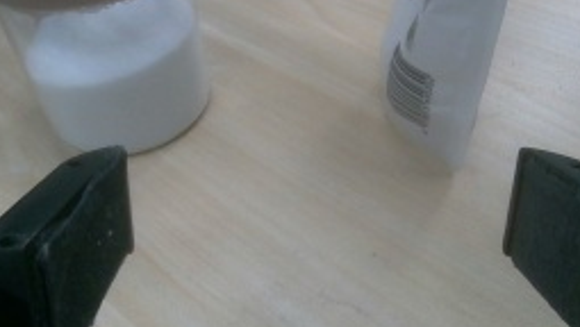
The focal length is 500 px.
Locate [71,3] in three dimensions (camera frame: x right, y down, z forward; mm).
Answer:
(-74, -54, 162)

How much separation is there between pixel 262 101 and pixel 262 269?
0.310 feet

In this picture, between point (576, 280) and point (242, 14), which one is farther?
point (242, 14)

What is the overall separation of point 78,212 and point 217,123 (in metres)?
0.167

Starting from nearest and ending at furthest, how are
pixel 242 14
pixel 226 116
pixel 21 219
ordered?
pixel 21 219 → pixel 226 116 → pixel 242 14

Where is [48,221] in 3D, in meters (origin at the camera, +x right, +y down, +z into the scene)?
(-0.034, 0.008, 0.068)

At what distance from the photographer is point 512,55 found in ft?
0.857

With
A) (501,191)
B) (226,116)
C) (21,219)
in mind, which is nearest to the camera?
(21,219)

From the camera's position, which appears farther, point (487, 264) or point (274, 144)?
point (274, 144)

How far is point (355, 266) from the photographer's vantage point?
18.2 centimetres

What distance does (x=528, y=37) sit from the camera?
0.271 meters

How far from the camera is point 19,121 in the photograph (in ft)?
0.820

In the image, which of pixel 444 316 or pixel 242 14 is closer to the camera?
pixel 444 316

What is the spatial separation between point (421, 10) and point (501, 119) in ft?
0.284

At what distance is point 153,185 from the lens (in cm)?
21.4

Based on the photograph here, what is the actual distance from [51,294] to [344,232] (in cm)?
13.8

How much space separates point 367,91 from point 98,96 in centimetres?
12.7

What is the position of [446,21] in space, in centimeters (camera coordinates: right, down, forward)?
(5.1, -4.6, 16.0)

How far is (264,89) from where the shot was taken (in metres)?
0.253

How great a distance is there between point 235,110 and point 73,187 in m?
0.170

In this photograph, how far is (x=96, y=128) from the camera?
0.211m

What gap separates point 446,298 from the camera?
17.1 centimetres

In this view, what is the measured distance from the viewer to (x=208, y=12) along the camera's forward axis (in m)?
0.309
